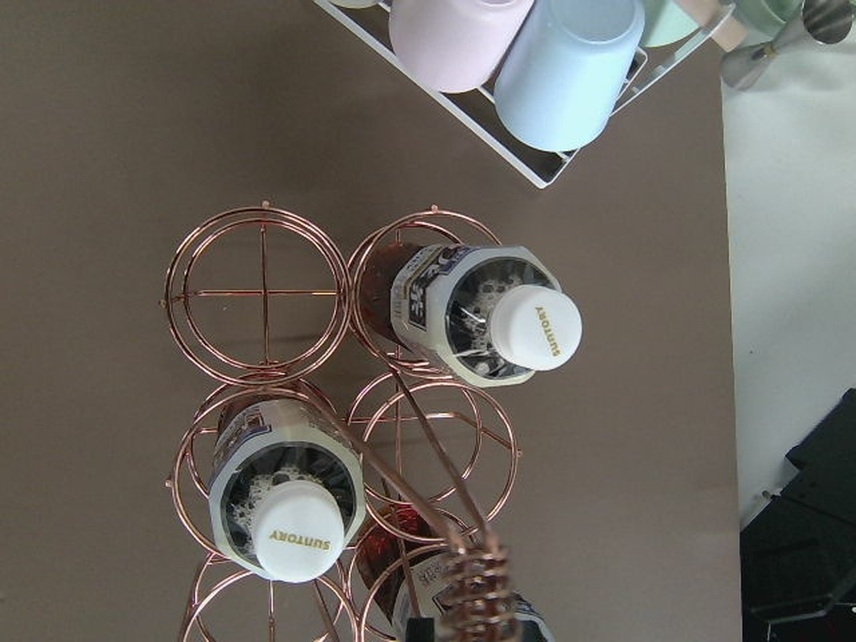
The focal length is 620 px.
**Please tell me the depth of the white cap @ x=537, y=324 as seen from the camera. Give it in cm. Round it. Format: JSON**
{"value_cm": 24}

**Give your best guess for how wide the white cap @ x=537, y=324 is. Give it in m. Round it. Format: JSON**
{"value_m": 0.03}

